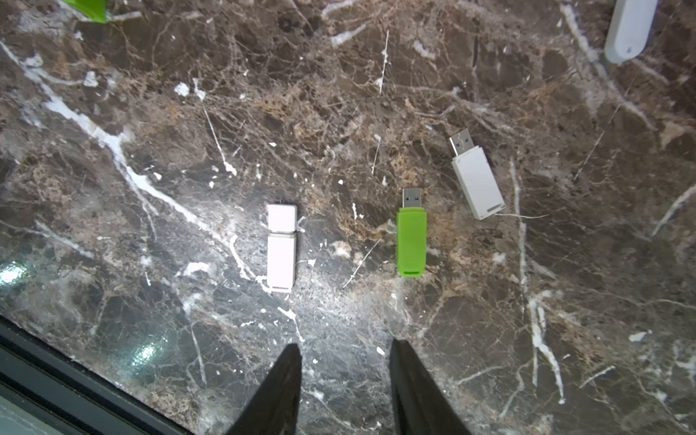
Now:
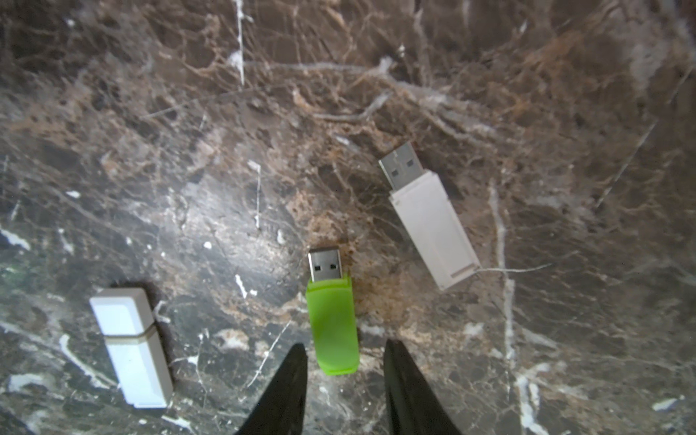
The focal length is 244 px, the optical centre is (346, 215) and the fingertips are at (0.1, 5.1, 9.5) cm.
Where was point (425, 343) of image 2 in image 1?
[466, 265]
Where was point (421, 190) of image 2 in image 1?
[472, 155]
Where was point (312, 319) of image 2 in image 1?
[399, 232]
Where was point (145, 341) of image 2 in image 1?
[293, 238]
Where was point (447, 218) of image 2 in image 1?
[486, 173]
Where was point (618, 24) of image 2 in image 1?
[577, 80]
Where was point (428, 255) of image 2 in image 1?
[474, 195]
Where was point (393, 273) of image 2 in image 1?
[449, 211]
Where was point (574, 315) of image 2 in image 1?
[566, 254]
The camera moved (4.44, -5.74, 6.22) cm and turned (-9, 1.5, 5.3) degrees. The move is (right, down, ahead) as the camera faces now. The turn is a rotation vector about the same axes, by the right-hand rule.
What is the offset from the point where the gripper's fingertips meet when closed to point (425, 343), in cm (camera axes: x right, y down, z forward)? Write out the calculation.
In image 1: (466, 265)
Lens distortion: small
With the camera's turn undone = (466, 265) rotated by (9, -1.5, -5.3) degrees = (459, 215)
Shift in y = 215 − 343 = -128 px
Pixels from centre = 215 − 215 = 0 px
Depth = (focal length × move down − pixels from centre × move ahead) ÷ shift = (244 × (-5.74) − 0 × 6.22) ÷ (-128) = (-1400.56 − 0) ÷ (-128) = -1400.56 ÷ (-128) = 10.9 cm
Right of the camera ≈ 3.5 cm
Down from the camera ≈ 5.3 cm
From the fingertips = (right, down, depth) − fingertips = (3.5, 5.3, 10.9) − (0.1, 5.1, 9.5) = (3.4, 0.2, 1.4) cm
Between the fingers? maybe
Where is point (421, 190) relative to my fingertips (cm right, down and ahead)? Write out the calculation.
In image 1: (472, 155)
Lens distortion: small
With the camera's turn undone = (472, 155) rotated by (9, -1.5, -5.3) degrees = (463, 102)
Shift in y = 102 − 190 = -88 px
Pixels from centre = 102 − 215 = -113 px
Depth = (focal length × move down − pixels from centre × move ahead) ÷ shift = (244 × (-5.74) − (-113) × 6.22) ÷ (-88) = (-1400.56 − (-702.86)) ÷ (-88) = -697.7 ÷ (-88) = 7.9 cm
Right of the camera = (x − centre x) × depth ÷ focal length = (421 − 346) × 7.9 ÷ 244 = 2.4 cm
Down from the camera = (y − centre y) × depth ÷ focal length = (190 − 215) × 7.9 ÷ 244 = -0.8 cm
From the fingertips = (right, down, depth) − fingertips = (2.4, -0.8, 7.9) − (0.1, 5.1, 9.5) = (2.3, -5.9, -1.6) cm
Between the fingers? no
